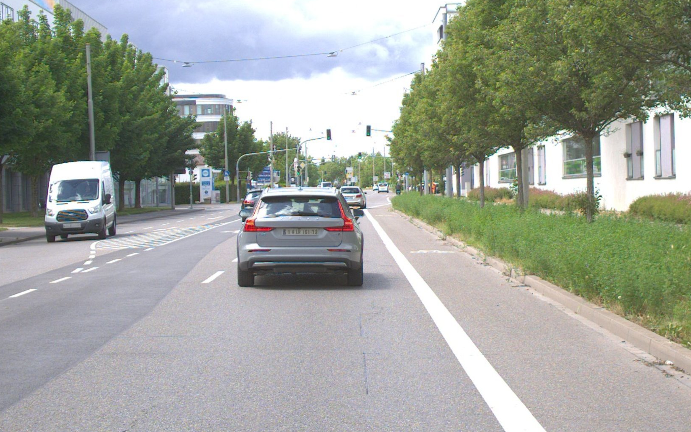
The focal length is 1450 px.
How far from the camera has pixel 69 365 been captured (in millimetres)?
12424

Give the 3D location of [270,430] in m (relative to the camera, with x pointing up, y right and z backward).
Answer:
(-1.33, -0.47, -9.05)

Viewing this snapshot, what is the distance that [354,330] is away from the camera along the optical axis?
1530 centimetres

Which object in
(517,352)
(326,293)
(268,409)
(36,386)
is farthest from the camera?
(326,293)

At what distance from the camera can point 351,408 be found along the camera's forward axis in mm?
9946

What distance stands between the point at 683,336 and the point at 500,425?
452 cm

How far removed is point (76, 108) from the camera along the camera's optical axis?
231ft

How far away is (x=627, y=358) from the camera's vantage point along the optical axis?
12780mm

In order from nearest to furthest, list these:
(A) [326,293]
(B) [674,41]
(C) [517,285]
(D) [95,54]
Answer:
(B) [674,41]
(A) [326,293]
(C) [517,285]
(D) [95,54]

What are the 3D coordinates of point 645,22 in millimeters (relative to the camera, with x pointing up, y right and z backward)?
(2217, 3452, -16711)

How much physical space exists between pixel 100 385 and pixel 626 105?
59.7ft

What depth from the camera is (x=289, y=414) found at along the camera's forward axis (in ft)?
31.7

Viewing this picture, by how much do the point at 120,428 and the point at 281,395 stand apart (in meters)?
1.80

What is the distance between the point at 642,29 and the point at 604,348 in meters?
5.56

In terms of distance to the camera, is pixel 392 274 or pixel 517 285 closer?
pixel 517 285

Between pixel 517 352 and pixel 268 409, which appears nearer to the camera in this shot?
pixel 268 409

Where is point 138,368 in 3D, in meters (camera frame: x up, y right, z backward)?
(-1.26, -1.72, -12.10)

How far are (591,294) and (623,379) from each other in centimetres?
644

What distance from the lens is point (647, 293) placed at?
50.8ft

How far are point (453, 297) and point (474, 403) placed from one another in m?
9.51

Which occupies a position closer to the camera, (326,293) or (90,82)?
(326,293)

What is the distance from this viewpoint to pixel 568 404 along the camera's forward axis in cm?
1011

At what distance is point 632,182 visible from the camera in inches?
2426
